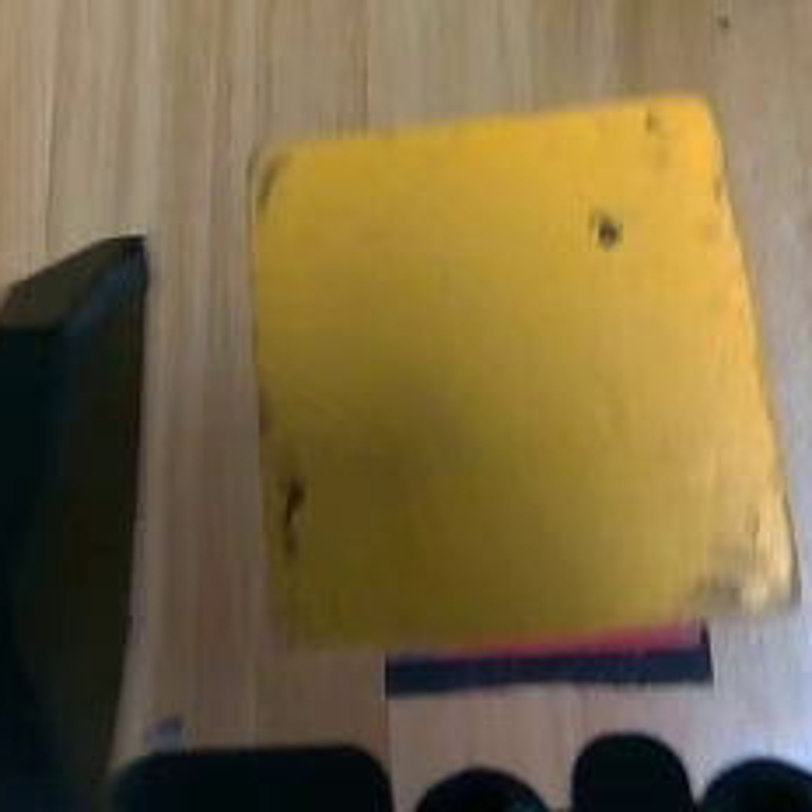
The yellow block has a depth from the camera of 13.0 centimeters.
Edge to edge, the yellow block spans 4.6 centimeters.
